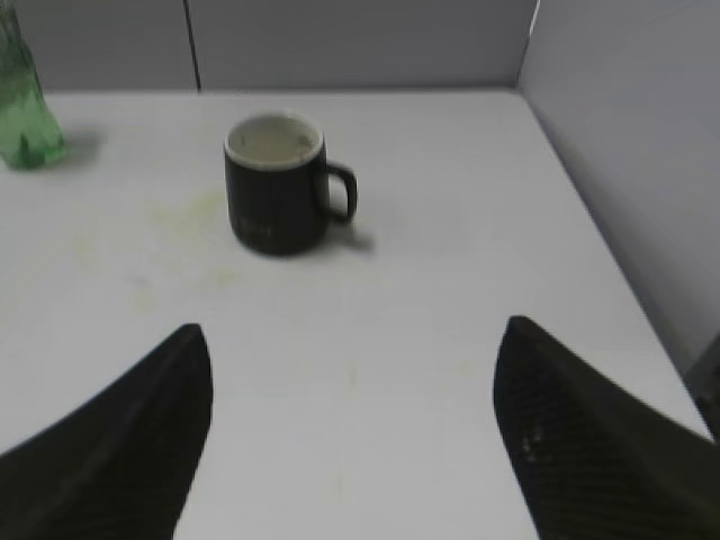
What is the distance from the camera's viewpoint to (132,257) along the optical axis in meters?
0.470

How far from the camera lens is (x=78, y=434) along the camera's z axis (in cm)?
7.7

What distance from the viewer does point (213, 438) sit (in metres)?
0.360

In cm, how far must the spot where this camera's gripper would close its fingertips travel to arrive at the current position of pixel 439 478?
26.0

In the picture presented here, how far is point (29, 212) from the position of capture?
0.506 meters

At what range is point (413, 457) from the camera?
14.01 inches

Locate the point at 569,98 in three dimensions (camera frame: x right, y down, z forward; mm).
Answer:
(221, -162, 593)

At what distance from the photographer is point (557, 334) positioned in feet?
1.409

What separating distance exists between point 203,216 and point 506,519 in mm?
349

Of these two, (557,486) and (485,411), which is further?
(485,411)

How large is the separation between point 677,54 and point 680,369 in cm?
25.5

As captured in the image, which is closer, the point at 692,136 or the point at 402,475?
the point at 402,475

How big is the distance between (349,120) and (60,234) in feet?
1.046

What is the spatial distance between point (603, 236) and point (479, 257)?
0.504 feet

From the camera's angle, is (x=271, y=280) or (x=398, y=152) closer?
(x=271, y=280)

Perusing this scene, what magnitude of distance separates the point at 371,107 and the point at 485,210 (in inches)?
8.27

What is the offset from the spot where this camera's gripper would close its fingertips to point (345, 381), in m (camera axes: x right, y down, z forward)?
(-0.011, 0.069, 0.271)

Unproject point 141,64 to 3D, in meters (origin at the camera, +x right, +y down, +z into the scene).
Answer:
(-0.249, -0.209, 0.627)

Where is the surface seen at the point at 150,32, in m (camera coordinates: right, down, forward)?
(-0.230, -0.236, 0.603)

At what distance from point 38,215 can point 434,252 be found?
1.174 feet

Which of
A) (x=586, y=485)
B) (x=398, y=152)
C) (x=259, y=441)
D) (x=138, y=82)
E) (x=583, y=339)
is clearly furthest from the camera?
(x=138, y=82)

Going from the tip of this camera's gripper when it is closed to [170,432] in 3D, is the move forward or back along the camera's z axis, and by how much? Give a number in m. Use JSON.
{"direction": "back", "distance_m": 0.026}

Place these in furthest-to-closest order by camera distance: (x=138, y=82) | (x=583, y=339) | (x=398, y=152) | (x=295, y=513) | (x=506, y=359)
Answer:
1. (x=138, y=82)
2. (x=398, y=152)
3. (x=583, y=339)
4. (x=295, y=513)
5. (x=506, y=359)

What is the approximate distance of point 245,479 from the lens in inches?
13.46

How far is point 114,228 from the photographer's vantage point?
494mm

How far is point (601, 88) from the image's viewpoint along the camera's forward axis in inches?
21.28

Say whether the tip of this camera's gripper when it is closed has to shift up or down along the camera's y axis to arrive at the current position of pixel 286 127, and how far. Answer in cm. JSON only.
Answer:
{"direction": "up", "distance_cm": 13.1}
